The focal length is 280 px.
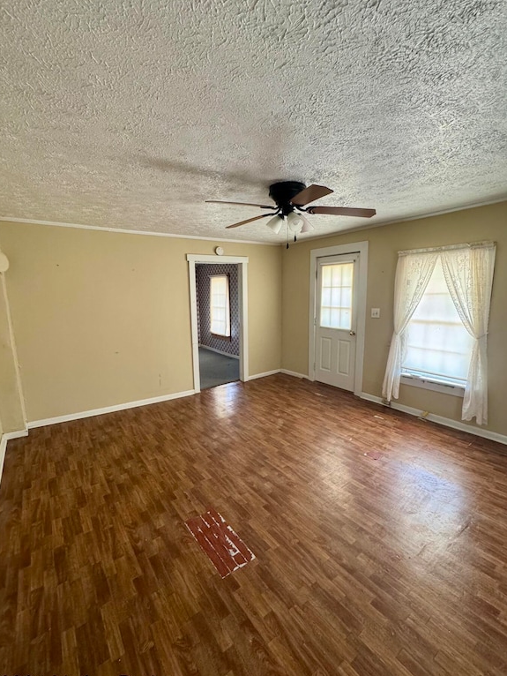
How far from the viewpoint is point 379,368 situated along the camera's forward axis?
393cm

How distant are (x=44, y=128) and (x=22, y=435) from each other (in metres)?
3.21

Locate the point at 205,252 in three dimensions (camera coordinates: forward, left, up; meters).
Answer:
(4.46, 0.74, 1.31)

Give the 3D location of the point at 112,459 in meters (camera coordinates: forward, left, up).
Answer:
(2.79, 1.37, -1.19)

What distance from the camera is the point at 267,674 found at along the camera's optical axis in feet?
3.79

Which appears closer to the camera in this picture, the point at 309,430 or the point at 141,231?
the point at 309,430

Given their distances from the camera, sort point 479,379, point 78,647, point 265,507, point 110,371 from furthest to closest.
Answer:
point 110,371
point 479,379
point 265,507
point 78,647

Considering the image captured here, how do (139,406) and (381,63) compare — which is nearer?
(381,63)

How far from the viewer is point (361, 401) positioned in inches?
159

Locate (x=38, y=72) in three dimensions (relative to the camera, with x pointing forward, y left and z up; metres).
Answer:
(1.11, 0.80, 0.98)

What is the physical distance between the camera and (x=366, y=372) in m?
4.10

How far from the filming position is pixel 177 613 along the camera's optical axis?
140cm

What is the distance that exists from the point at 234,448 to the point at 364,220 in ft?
10.2

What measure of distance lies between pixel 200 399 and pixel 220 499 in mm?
2258

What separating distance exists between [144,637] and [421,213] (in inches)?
166

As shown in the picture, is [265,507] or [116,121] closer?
[116,121]

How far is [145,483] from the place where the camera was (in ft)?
7.94

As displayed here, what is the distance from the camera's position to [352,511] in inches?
79.6

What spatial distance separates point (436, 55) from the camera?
3.33 ft

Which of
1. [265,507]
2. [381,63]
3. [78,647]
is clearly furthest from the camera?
[265,507]

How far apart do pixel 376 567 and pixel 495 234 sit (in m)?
3.15

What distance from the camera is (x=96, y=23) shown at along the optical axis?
2.97 ft

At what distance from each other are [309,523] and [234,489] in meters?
0.66
